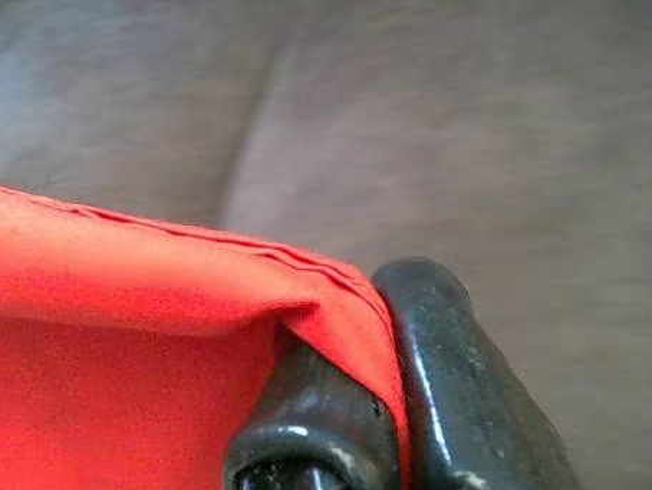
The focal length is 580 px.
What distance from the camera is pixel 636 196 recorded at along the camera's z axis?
33.1 centimetres

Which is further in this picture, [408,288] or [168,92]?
[168,92]

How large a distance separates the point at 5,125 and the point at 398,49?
32.1 centimetres

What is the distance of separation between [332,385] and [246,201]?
0.343 metres

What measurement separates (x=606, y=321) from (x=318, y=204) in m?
0.175

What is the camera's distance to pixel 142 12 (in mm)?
512

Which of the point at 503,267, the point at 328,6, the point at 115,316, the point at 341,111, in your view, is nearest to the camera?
the point at 115,316

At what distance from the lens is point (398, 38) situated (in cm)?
43.8

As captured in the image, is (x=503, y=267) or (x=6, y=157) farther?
(x=6, y=157)

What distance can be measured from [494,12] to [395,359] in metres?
0.425

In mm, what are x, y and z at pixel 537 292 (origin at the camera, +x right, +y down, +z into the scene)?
(113, 25, 322)

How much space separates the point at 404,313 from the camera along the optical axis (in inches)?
2.73

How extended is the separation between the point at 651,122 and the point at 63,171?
39.3cm

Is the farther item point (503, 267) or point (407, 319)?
point (503, 267)

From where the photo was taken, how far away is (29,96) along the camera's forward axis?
1.522 ft

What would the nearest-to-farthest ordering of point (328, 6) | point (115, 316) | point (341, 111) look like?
point (115, 316), point (341, 111), point (328, 6)

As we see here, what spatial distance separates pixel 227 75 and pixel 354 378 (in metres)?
0.429

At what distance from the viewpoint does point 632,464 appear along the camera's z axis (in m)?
0.301

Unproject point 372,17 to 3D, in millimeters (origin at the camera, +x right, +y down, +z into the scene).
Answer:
(36, -181, 462)

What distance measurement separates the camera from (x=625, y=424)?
300mm

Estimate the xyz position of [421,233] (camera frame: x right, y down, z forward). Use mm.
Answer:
(56, -7, 349)

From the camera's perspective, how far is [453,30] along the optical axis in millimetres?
429

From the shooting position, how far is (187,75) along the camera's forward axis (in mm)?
457
